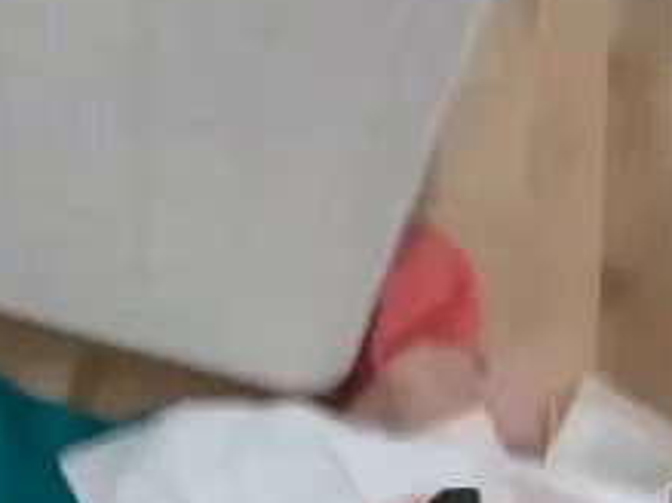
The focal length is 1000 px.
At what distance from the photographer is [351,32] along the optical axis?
0.827ft

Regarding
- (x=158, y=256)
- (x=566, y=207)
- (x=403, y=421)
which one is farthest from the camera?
(x=566, y=207)

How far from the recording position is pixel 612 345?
45.5 centimetres

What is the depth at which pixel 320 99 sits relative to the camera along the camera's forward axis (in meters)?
0.269

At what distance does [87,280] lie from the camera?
1.149 ft

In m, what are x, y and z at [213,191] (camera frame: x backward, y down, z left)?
(-0.304, -0.017, 0.035)

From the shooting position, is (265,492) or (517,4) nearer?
(265,492)

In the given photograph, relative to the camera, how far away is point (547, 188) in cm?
51.0

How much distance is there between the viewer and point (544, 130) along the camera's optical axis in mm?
534

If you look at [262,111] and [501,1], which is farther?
[501,1]

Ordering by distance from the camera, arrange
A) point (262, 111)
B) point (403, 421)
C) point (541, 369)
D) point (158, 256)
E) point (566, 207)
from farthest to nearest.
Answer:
point (566, 207)
point (541, 369)
point (403, 421)
point (158, 256)
point (262, 111)

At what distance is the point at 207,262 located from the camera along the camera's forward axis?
0.328 metres

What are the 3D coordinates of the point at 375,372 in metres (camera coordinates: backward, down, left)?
(-0.398, 0.049, -0.017)

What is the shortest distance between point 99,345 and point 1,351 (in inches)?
1.48

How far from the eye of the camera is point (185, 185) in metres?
0.304

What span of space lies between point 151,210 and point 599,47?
35.4 centimetres

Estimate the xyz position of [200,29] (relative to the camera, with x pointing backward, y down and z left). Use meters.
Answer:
(-0.263, -0.055, 0.032)

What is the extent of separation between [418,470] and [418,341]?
84mm

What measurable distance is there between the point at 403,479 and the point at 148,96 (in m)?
0.149

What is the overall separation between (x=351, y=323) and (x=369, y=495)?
59mm

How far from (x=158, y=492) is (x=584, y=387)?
0.632ft

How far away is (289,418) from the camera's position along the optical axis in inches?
13.90

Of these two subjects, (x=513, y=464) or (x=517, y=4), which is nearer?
(x=513, y=464)
